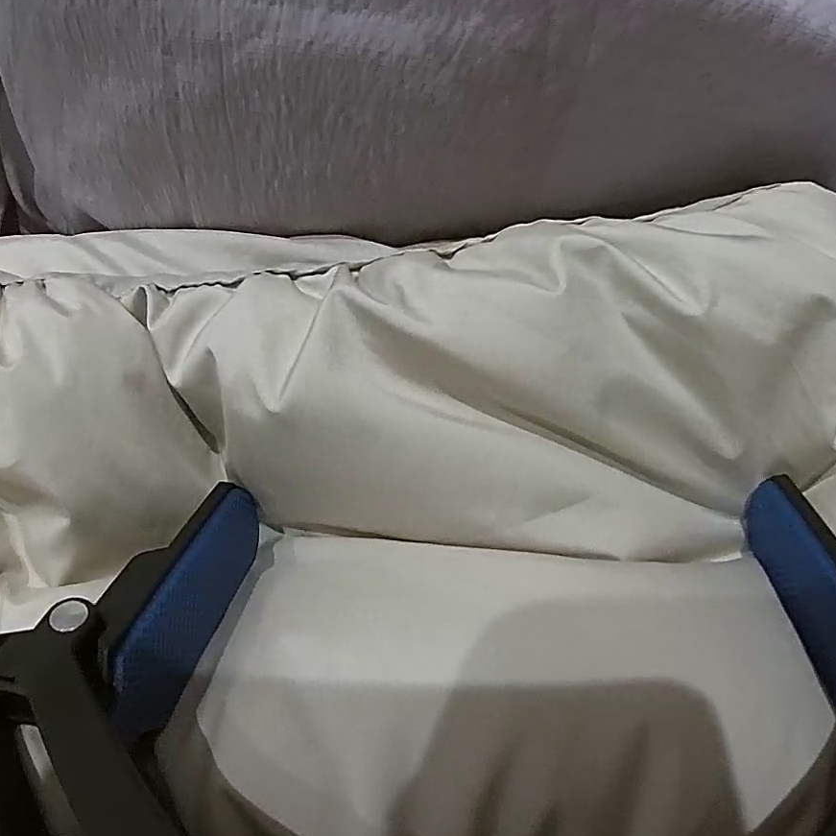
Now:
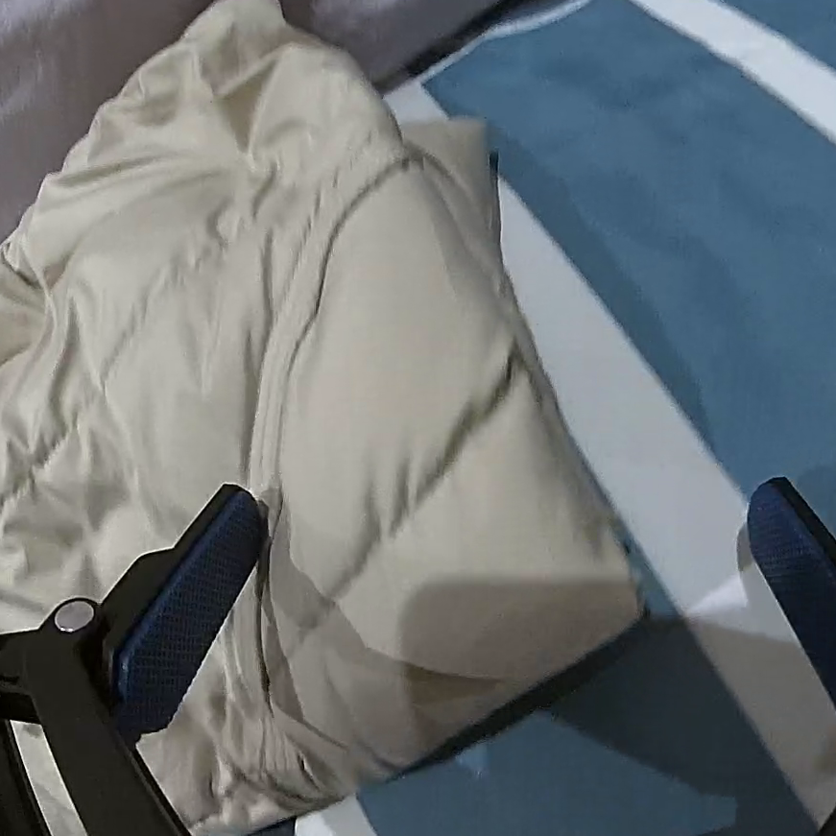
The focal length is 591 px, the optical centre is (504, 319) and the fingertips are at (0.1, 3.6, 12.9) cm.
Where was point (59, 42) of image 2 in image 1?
[558, 13]
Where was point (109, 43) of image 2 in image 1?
[621, 104]
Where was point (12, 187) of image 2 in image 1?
[210, 169]
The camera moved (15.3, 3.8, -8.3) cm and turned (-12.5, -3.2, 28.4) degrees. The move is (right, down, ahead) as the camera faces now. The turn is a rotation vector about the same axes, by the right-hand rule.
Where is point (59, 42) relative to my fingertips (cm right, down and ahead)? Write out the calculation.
In image 1: (558, 13)
Lens distortion: too large to triangulate
Depth ≈ 16.2 cm
Right of the camera ≈ -17.3 cm
Down from the camera ≈ -10.8 cm
Offset = (right, down, depth) - fingertips = (-17.3, -10.8, 16.2) - (0.1, 3.6, 12.9) = (-17.4, -14.4, 3.3) cm
Between the fingers? no
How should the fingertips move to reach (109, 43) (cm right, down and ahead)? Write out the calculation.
In image 1: (621, 104)
Lens distortion: too large to triangulate
Depth ≈ 17.5 cm
Right of the camera ≈ -15.5 cm
Down from the camera ≈ -10.8 cm
Offset = (right, down, depth) - fingertips = (-15.5, -10.8, 17.5) - (0.1, 3.6, 12.9) = (-15.6, -14.4, 4.6) cm
Between the fingers? no
